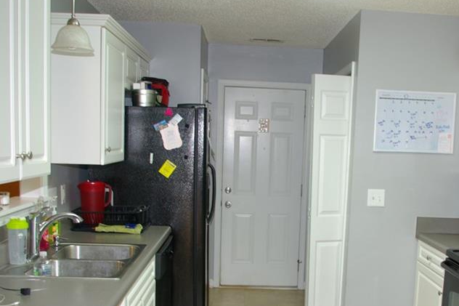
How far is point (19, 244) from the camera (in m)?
2.665
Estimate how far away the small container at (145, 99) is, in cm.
399.2
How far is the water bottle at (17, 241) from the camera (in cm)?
271.6
